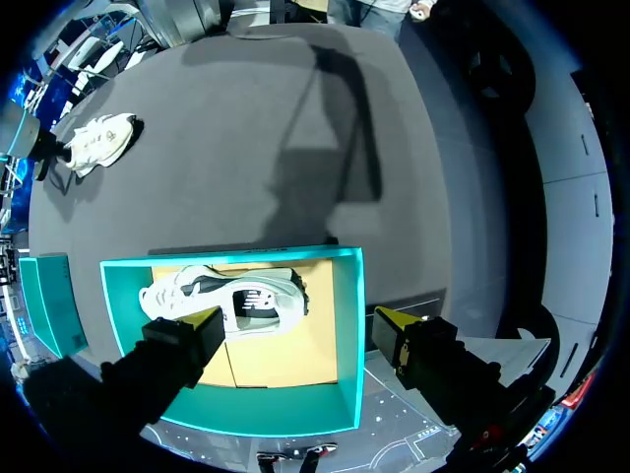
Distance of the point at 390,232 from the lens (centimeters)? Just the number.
37.1
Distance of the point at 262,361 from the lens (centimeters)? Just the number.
34.0
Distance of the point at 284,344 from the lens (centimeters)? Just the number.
34.6
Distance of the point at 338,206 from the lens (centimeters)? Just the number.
36.3
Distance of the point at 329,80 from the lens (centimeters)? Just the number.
36.3
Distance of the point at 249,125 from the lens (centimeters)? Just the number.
34.8
